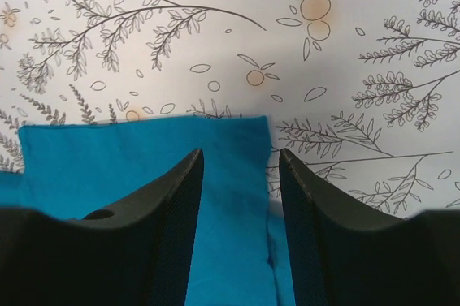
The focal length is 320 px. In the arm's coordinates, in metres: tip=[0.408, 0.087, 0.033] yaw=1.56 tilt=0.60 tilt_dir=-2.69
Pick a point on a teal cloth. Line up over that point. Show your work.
Teal cloth: at (81, 168)
Where the gripper would land: (251, 139)
Error right in the image ≈ -0.112 m
Error up in the image ≈ -0.033 m
Image right, in the arm's axes = (cos(yaw), sin(yaw)) = (cos(1.56), sin(1.56)) = (0.011, 1.000)
Image up, in the arm's axes = (-sin(yaw), cos(yaw)) = (-1.000, 0.011)
Move = error right * image right + error up * image up = -0.112 * (0.011, 1.000) + (-0.033) * (-1.000, 0.011) = (0.032, -0.112) m
Goal = tip + move = (0.408, 0.087) + (0.032, -0.112) = (0.440, -0.025) m
Distance to move = sqrt(0.032^2 + (-0.112)^2) = 0.116 m
Lined up already (within 0.02 m)? 0.116 >= 0.02, so no
